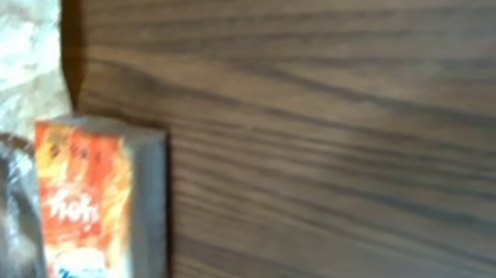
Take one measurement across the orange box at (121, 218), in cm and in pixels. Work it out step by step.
Physical size ≈ 5.2 cm
Opposite edges: (40, 220), (168, 217)
Size in pixels = √((168 - 40)² + (220 - 217)²) = 128 px
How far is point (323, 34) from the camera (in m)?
0.169
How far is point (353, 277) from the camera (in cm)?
18.5
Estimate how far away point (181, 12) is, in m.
0.195
